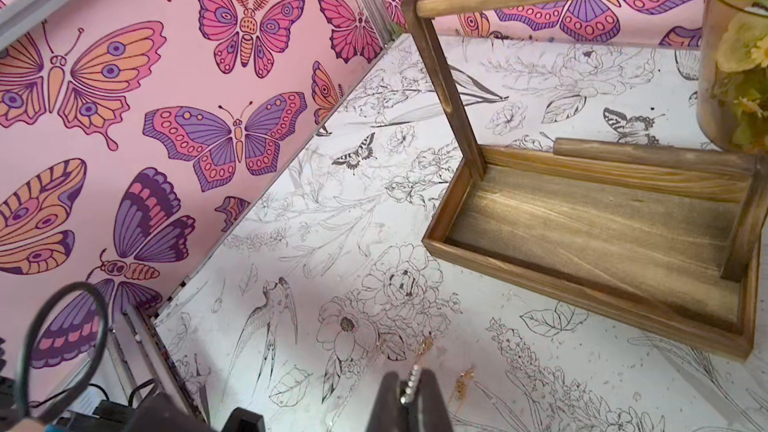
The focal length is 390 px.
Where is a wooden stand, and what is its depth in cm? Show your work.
Position in the image: (616, 228)
Edge pixels: (451, 180), (747, 154)
Apparent span = sqrt((747 - 451)^2 + (180 - 154)^2) = 297 px
Real span ≈ 29.9 cm
Depth = focal length * real span / apparent span = 390 * 29.9 / 297 = 39.3 cm
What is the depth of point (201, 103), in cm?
67.4
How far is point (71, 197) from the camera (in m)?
0.576
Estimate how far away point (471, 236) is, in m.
0.478
